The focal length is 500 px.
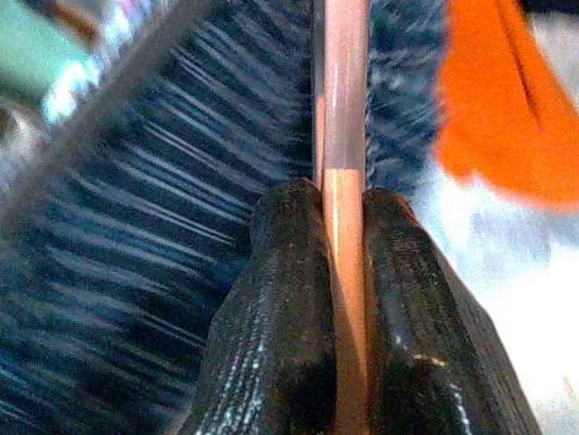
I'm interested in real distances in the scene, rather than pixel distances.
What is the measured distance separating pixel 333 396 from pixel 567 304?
2.593 ft

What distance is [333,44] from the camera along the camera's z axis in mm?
88

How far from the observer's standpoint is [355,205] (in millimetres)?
83

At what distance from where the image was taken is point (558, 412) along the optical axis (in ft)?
2.288

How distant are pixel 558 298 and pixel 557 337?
0.057m

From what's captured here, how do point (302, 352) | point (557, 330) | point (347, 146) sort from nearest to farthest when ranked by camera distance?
point (302, 352)
point (347, 146)
point (557, 330)

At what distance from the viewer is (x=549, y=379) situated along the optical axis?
71.8 cm

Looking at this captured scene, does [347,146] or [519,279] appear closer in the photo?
[347,146]

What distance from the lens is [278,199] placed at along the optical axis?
8.7 centimetres

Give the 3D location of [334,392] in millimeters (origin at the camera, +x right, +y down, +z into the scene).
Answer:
(5, 21, 61)

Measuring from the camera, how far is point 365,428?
6.9 centimetres

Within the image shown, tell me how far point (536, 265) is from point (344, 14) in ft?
2.596

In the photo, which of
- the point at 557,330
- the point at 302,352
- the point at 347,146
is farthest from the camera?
the point at 557,330

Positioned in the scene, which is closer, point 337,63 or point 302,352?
point 302,352

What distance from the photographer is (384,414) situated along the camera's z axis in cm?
6.3

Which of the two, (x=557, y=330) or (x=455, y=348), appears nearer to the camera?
(x=455, y=348)

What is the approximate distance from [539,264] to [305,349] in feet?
2.681

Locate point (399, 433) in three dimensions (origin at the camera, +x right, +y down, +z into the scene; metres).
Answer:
(0.013, 0.026, 0.061)

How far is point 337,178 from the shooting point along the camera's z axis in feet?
0.278

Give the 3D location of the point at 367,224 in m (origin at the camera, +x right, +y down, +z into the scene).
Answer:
(0.013, 0.001, 0.082)

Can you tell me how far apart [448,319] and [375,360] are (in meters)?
0.011

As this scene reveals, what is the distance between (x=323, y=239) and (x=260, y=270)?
1.4 cm

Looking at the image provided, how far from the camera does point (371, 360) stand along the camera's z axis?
6.8 centimetres
